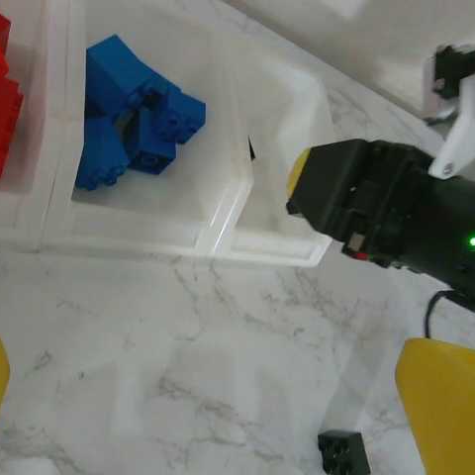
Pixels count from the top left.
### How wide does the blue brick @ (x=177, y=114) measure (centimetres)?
3.6 centimeters

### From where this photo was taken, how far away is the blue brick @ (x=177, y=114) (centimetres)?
27.9 centimeters

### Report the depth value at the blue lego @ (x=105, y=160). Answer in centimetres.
26.9 centimeters

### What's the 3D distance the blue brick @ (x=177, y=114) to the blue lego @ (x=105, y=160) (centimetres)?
6.2 centimeters

